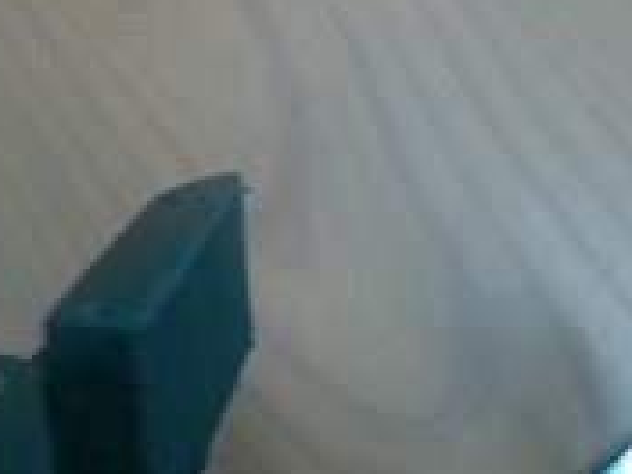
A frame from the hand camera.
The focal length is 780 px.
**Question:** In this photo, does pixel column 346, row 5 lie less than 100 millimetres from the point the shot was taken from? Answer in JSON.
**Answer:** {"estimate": false}

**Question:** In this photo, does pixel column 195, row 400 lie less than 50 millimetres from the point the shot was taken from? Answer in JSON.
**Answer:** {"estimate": false}

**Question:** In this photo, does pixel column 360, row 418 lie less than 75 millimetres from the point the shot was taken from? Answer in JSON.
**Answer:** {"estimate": false}

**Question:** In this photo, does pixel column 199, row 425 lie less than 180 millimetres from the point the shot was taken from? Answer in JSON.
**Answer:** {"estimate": true}

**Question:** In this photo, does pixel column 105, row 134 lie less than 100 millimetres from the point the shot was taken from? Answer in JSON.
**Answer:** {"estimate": false}

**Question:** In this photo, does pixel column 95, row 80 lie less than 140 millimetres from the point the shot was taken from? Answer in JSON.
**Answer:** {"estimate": false}

